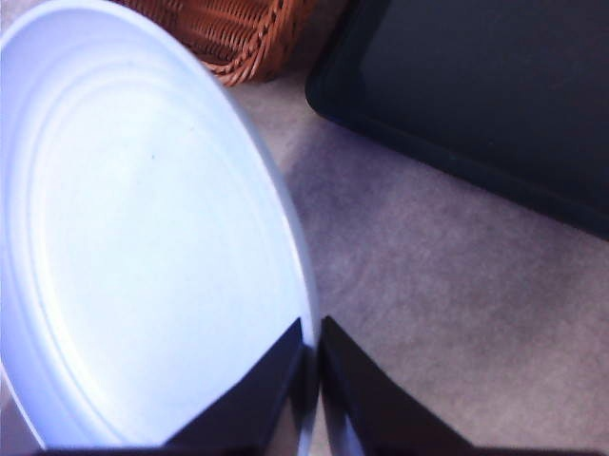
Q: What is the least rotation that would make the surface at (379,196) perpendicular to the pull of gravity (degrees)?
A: 0
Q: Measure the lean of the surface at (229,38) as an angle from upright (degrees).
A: 88
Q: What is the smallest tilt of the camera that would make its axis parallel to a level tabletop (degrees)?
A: 61
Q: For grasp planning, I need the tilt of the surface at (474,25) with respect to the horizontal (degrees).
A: 0
